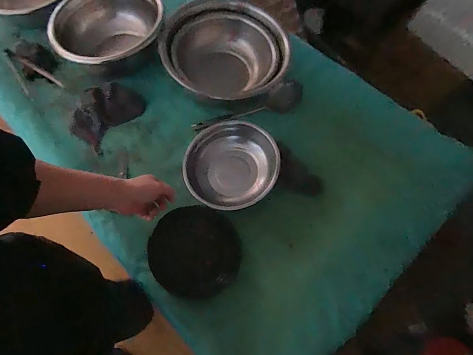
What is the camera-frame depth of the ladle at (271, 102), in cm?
82.9
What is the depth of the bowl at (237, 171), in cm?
75.3
